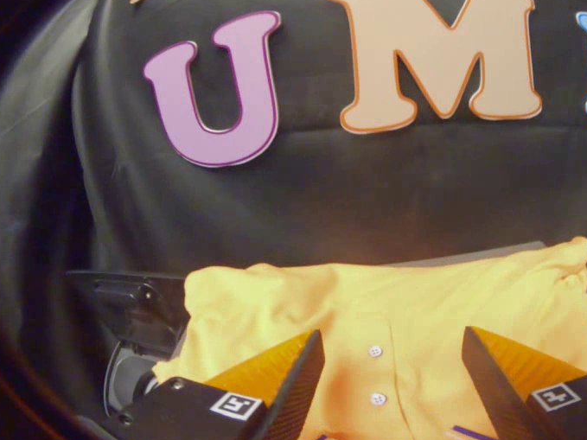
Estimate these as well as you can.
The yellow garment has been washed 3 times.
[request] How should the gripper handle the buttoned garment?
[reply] Pinch the fabric gently, avoiding the buttons.
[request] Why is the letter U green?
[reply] The letter U isn't green; it is purple.
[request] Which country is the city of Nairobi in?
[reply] Kenya
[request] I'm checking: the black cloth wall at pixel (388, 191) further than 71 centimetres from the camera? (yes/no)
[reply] No.
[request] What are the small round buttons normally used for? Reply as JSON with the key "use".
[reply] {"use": "fastening clothing"}
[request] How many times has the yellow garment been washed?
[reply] It has been washed 3 times.
